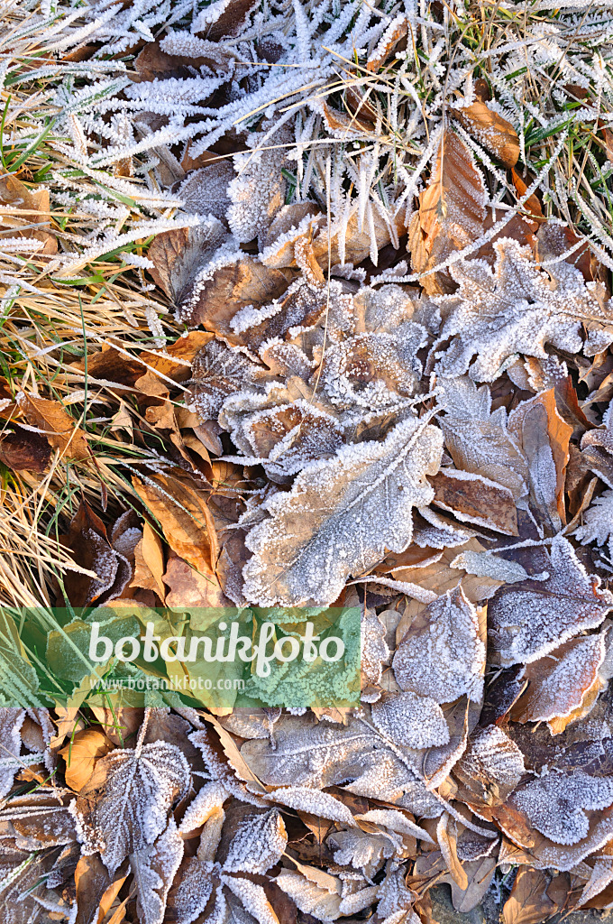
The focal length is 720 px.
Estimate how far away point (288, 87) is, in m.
0.306
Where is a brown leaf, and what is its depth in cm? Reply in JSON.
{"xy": [448, 215], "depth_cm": 31.8}
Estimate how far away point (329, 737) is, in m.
0.310
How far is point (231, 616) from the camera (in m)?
0.308
